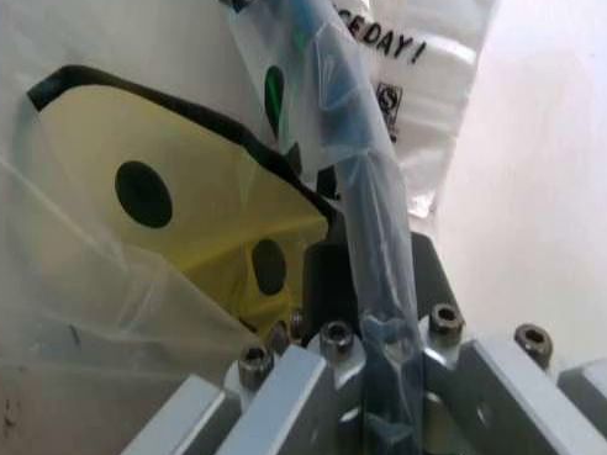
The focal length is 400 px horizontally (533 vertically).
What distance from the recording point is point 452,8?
0.340 meters

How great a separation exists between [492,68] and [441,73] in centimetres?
4.6

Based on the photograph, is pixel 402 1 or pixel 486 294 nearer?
pixel 402 1

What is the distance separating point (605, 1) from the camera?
0.317 m

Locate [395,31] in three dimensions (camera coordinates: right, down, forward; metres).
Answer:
(0.083, -0.132, 0.354)

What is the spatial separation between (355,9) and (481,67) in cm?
12.1

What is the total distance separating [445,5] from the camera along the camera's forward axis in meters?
0.340

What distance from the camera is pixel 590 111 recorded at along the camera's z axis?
0.342 metres

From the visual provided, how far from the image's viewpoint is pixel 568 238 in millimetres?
379

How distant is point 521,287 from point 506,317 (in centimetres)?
3.0

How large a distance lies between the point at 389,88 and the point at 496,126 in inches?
4.11

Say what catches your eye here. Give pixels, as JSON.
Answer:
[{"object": "bag", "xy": [368, 247]}]

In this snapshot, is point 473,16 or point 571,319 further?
point 571,319

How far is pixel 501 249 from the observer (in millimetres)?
400

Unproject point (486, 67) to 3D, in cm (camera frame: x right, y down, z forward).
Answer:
(16.6, -10.9, 35.4)

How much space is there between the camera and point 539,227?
1.260 ft

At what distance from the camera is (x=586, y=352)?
40.8cm
